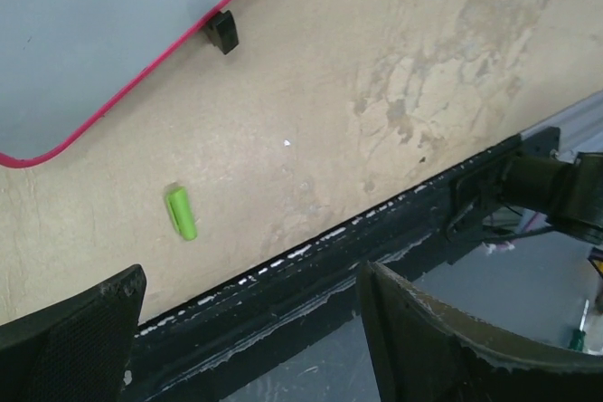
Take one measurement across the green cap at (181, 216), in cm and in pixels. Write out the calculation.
True span ≈ 4.4 cm
Edge pixels: (172, 185), (188, 240)
Span in pixels = √((188 - 172)² + (240 - 185)²) = 57 px
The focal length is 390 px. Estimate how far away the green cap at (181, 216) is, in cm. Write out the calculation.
Depth = focal length × true span / span in pixels = 390 × 4.4 / 57 = 30.1 cm
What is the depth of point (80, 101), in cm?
20.2
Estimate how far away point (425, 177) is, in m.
0.424
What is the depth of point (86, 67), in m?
0.187
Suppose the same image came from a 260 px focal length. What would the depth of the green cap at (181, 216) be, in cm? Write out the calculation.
Depth = focal length × true span / span in pixels = 260 × 4.4 / 57 = 20.1 cm
